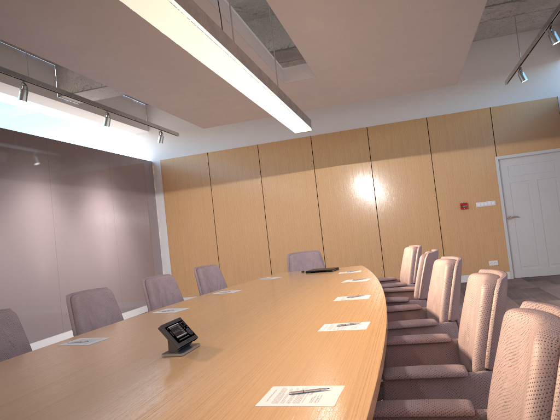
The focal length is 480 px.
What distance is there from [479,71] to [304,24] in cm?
546

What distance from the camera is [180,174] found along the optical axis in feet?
33.2

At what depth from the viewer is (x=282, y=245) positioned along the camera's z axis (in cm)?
952

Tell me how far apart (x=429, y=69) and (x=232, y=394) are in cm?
560

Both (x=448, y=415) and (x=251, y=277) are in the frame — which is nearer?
(x=448, y=415)

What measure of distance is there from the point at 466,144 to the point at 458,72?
252 centimetres

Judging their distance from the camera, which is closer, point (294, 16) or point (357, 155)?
point (294, 16)

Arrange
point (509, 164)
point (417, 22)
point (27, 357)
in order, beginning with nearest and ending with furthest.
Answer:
1. point (27, 357)
2. point (417, 22)
3. point (509, 164)

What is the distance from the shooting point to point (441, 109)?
8.81 m

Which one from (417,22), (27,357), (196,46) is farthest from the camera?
(417,22)

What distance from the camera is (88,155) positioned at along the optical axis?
8.23 metres

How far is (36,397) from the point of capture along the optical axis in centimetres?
171

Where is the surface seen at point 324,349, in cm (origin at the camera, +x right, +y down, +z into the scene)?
(18, 56, 195)

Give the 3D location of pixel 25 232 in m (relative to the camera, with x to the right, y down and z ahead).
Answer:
(-3.50, 0.31, 6.67)

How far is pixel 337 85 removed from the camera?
21.1ft

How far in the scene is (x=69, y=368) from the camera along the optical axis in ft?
6.89

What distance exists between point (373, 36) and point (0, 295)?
5454 millimetres

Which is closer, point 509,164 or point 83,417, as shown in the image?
point 83,417

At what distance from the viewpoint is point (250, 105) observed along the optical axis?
6.93 meters

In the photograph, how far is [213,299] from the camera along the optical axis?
401 cm

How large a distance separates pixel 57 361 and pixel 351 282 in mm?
2484

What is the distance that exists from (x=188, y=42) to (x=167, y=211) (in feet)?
25.0

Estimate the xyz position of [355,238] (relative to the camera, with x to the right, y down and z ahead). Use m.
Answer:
(1.42, 0.53, 9.16)
